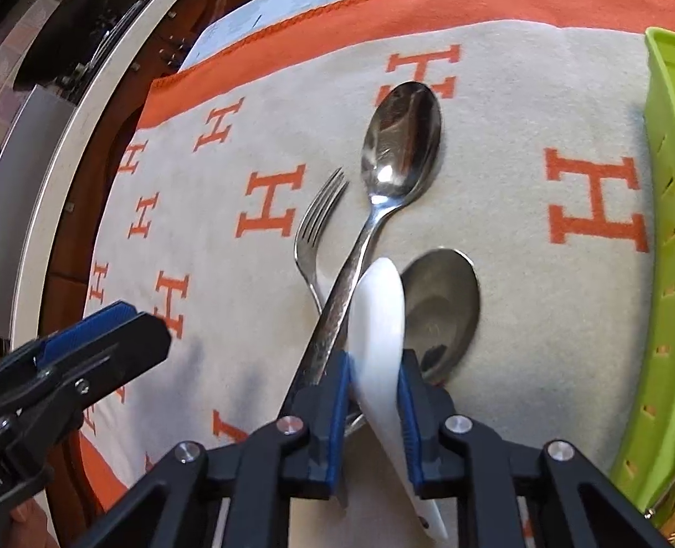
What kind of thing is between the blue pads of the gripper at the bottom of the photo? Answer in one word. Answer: Utensil
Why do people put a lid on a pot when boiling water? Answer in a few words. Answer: To heat it faster.
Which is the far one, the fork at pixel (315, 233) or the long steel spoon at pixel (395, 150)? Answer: The fork.
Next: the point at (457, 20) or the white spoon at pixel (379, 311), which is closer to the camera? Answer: That's the white spoon at pixel (379, 311).
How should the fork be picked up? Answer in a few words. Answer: By the handle, not the tines.
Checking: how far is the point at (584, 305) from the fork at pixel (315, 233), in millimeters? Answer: Approximately 127 millimeters.
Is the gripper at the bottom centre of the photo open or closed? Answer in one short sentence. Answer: It is closed around an object.
